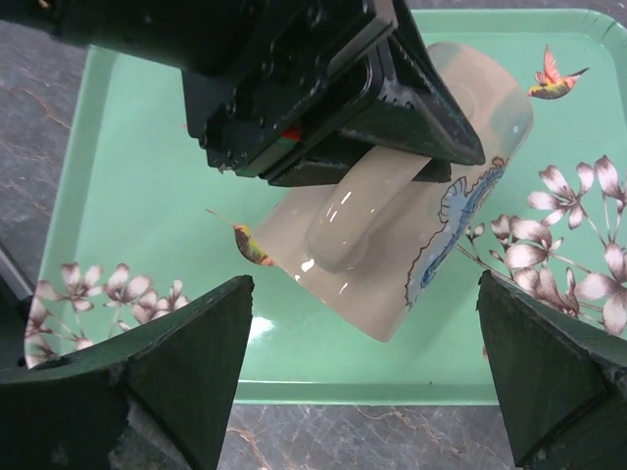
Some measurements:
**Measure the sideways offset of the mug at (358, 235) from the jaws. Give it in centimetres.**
left: 0.2

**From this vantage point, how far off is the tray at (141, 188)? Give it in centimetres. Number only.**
32.6

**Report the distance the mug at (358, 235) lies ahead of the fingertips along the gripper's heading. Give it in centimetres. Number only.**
1.1

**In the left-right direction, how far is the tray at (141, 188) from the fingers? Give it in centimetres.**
left: 17.5

